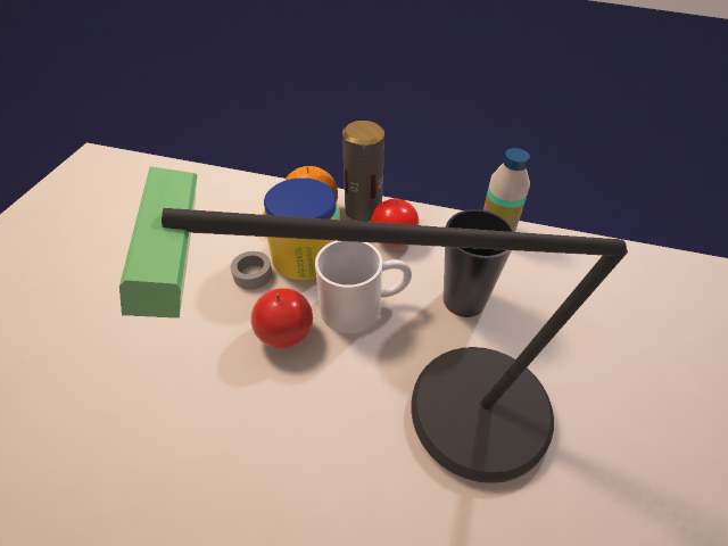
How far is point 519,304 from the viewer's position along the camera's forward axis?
1.927 ft

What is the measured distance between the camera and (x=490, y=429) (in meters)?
0.460

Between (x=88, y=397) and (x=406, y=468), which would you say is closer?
(x=406, y=468)

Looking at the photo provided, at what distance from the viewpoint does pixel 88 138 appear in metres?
2.515

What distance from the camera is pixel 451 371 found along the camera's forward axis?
1.654ft

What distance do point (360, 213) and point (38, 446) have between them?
43.1cm

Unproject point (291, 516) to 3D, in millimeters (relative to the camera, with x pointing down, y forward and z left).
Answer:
(213, 429, 62)

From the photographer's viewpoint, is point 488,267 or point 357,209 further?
point 357,209

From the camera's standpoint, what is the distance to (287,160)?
2405 millimetres

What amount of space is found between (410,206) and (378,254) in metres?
0.126

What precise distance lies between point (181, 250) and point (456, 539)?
13.37 inches

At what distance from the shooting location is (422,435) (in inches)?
18.14

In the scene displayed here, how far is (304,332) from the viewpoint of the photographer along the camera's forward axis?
522mm

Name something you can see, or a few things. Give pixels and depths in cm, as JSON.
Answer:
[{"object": "bottle", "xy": [510, 187], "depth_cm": 59.0}, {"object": "cup", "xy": [472, 270], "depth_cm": 50.1}, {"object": "jar", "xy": [299, 204], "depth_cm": 56.1}, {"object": "mug", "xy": [354, 299], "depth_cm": 51.5}]

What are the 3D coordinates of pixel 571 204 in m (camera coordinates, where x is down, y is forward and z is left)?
(-0.324, 2.198, -0.977)

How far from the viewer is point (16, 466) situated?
464 mm

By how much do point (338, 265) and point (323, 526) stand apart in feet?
0.893
